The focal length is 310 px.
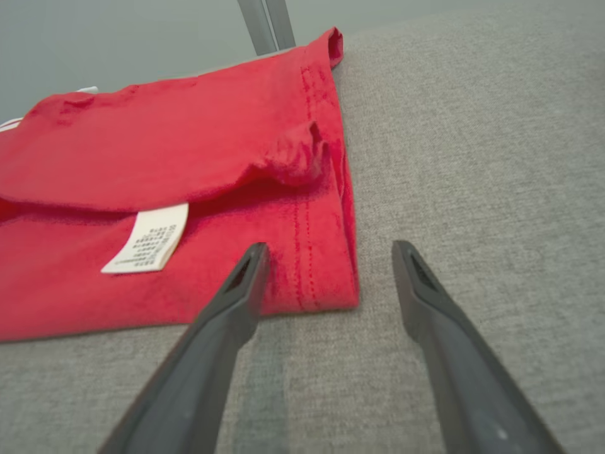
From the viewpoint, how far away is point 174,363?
0.216ft

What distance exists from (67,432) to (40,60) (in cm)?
71.0

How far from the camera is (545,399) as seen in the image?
0.253 feet

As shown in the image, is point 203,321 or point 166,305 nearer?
point 203,321

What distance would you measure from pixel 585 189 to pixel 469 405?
0.340ft

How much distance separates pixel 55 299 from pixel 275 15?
55.6 cm

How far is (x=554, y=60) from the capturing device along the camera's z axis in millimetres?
166

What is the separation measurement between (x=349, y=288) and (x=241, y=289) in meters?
0.04

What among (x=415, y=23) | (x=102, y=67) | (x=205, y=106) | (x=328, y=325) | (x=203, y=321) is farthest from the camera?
(x=102, y=67)

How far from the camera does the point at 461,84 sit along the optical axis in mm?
168

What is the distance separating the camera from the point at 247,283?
89 millimetres

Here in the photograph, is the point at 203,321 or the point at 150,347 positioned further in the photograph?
the point at 150,347

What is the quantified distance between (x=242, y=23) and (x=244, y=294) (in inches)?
22.71

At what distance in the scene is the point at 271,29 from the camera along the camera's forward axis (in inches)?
21.22

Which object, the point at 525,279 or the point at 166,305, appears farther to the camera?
the point at 166,305

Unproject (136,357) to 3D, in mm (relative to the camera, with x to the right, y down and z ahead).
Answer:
(-58, 46, 112)

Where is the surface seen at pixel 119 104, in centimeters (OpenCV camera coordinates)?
(-15.0, -10.1, 25.9)

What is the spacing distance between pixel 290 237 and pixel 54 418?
0.10 m

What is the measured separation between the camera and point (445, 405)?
63mm

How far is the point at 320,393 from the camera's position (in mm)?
91

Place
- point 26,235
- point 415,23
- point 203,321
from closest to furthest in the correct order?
point 203,321, point 26,235, point 415,23

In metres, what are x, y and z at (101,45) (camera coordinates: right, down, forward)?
(-0.352, -0.318, 0.546)

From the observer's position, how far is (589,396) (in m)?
0.07
